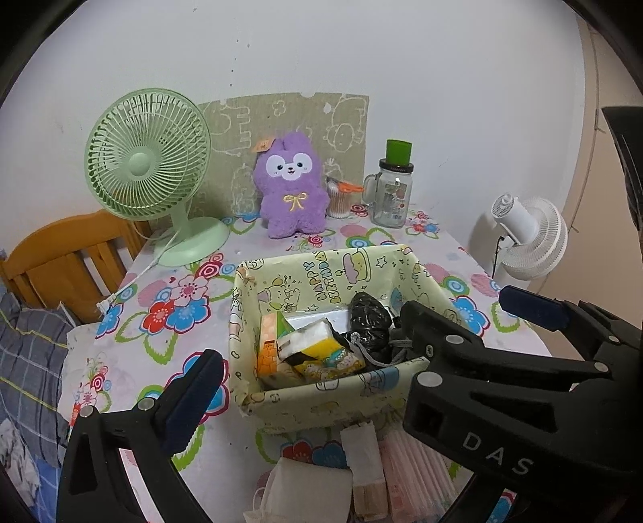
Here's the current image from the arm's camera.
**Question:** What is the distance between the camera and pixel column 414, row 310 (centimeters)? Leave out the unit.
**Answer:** 11.3

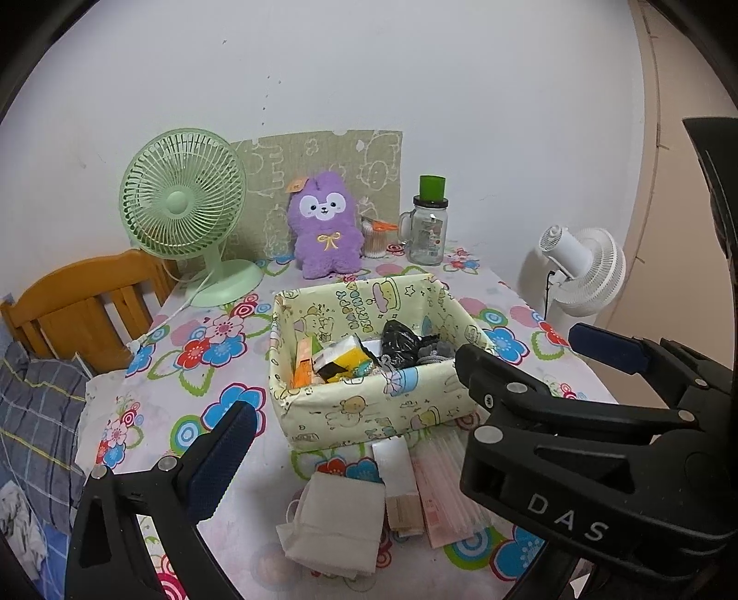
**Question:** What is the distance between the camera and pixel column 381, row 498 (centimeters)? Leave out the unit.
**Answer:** 20.7

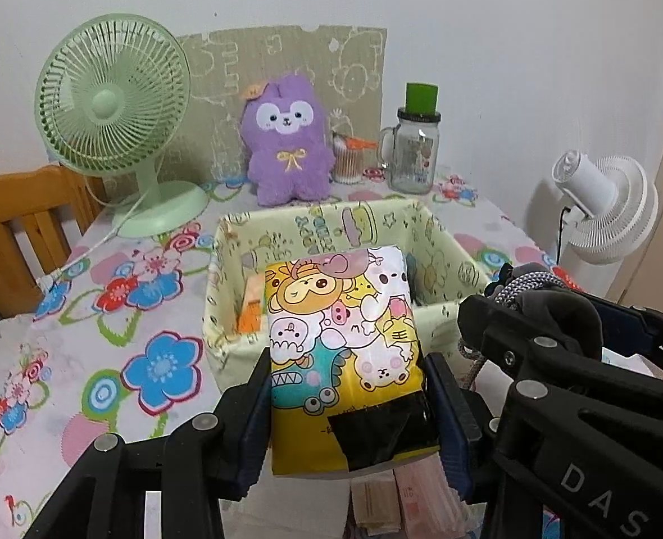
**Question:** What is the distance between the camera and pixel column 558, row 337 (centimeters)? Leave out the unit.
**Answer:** 8.2

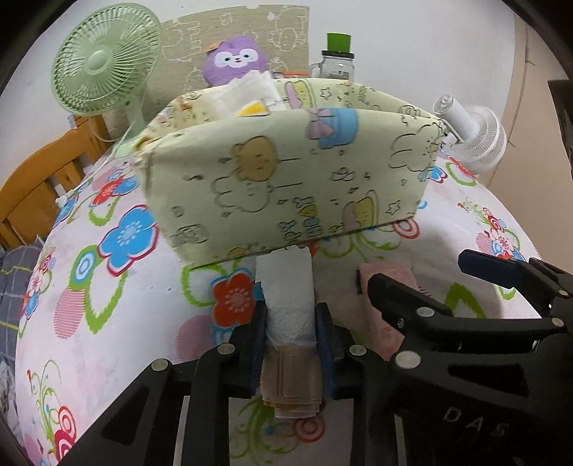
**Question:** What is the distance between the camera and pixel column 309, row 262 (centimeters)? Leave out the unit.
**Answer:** 13.0

